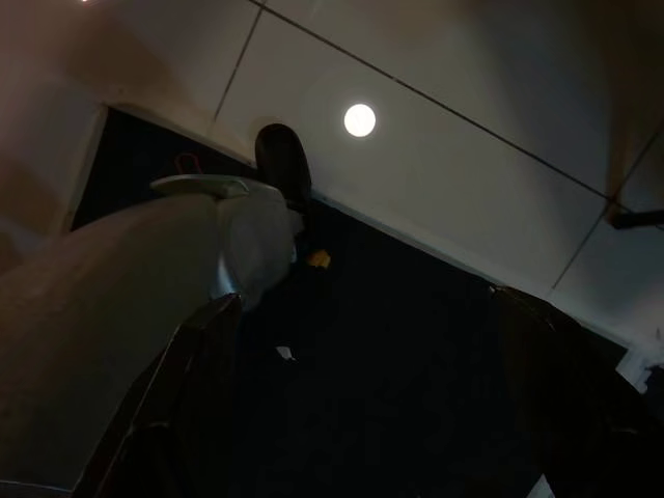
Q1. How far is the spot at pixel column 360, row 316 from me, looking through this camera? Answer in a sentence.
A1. That's 25.4 inches.

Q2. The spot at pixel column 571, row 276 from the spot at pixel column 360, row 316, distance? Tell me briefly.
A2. Around 13.4 inches, point to point.

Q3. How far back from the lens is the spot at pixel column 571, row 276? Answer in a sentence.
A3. Its depth is about 26.2 inches.

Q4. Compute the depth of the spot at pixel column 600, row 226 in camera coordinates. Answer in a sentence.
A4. The spot at pixel column 600, row 226 sits about 26.1 inches away.

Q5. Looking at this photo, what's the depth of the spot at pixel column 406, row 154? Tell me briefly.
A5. Roughly 24.7 inches.

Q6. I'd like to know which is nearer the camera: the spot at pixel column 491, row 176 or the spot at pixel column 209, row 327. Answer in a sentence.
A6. The spot at pixel column 209, row 327 sits closer.

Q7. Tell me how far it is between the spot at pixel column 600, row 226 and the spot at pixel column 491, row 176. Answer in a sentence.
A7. The distance is about 7.7 inches.

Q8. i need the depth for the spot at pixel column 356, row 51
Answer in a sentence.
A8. That's 23.8 inches.

